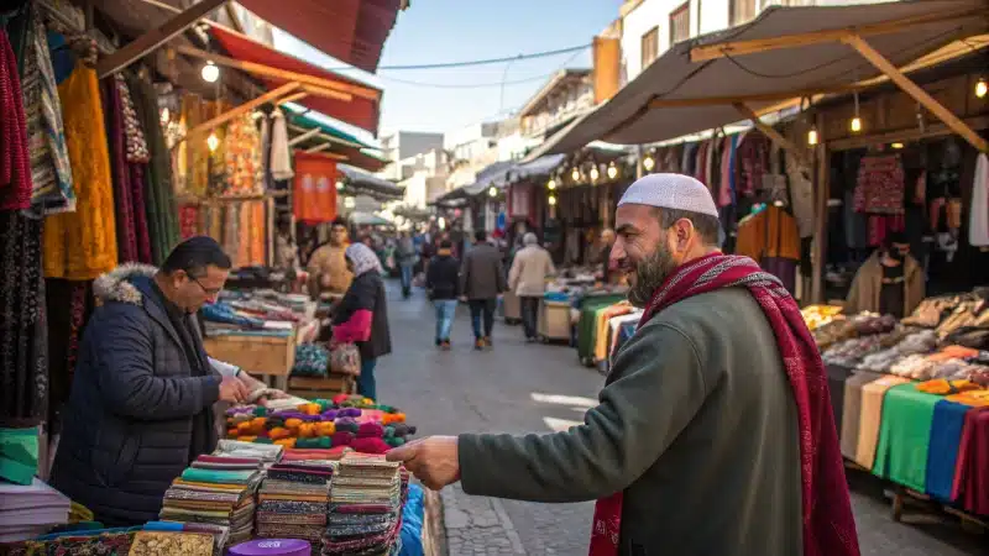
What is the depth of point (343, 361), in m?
8.164
